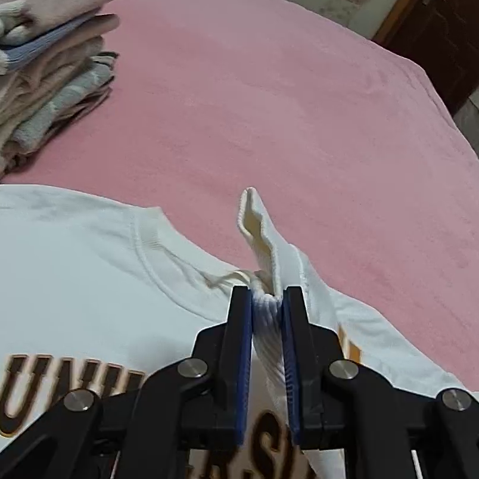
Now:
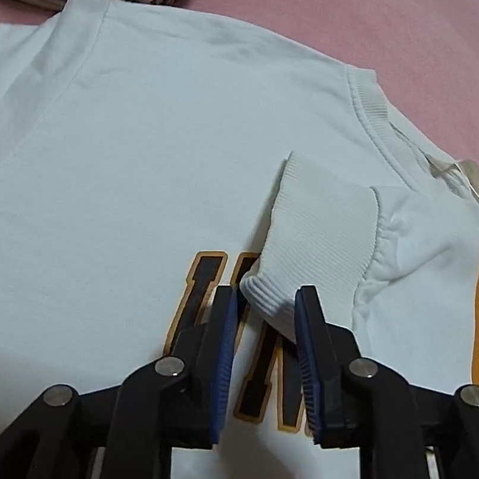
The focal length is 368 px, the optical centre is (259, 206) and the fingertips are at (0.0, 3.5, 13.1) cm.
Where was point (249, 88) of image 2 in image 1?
[52, 242]
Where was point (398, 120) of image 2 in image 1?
[177, 244]
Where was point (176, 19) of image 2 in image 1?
[9, 194]
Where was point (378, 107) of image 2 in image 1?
[153, 240]
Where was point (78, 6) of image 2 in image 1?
out of view
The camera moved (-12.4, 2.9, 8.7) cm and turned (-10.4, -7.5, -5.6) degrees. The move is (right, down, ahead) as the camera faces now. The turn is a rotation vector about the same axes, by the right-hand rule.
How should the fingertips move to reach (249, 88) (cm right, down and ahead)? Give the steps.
Match in image 1: (52, 242)
Lens distortion: too large to triangulate
Depth by eye ≈ 19.0 cm
Right of the camera ≈ -0.6 cm
Down from the camera ≈ -6.3 cm
From the fingertips = (right, down, depth) − fingertips = (-0.6, -6.3, 19.0) − (0.0, 3.5, 13.1) = (-0.6, -9.8, 5.9) cm
Would the fingertips close on that exact spot? no
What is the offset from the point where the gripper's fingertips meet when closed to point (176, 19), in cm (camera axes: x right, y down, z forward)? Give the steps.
Match in image 1: (9, 194)
Lens distortion: too large to triangulate
Depth by eye ≈ 18.8 cm
Right of the camera ≈ -4.8 cm
Down from the camera ≈ -10.7 cm
From the fingertips = (right, down, depth) − fingertips = (-4.8, -10.7, 18.8) − (0.0, 3.5, 13.1) = (-4.8, -14.2, 5.7) cm
Would the fingertips close on that exact spot? no
